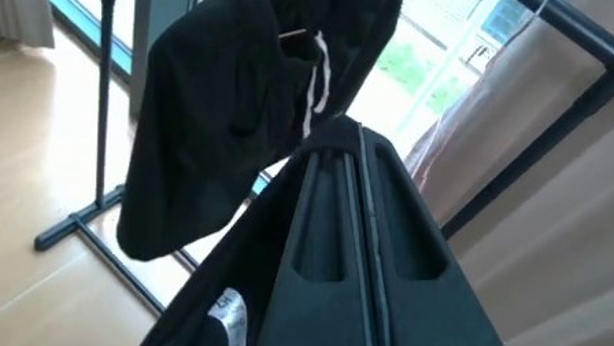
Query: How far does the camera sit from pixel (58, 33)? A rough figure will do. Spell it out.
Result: one hundred sixty-eight centimetres
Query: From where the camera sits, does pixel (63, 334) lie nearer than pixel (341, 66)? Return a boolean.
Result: false
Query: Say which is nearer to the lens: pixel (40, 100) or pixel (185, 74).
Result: pixel (185, 74)
